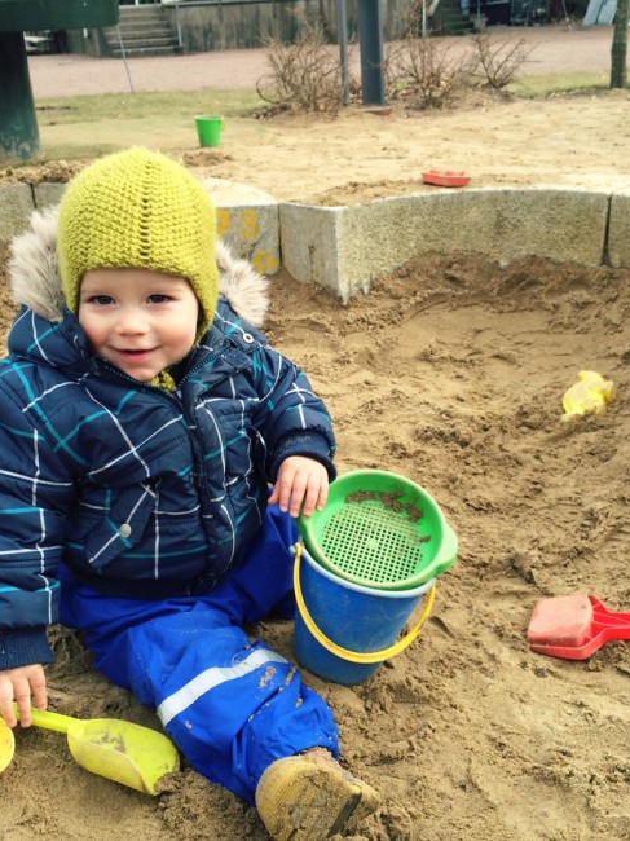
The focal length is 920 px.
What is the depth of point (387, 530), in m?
1.913
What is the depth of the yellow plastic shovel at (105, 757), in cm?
171.8
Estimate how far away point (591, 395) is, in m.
3.146
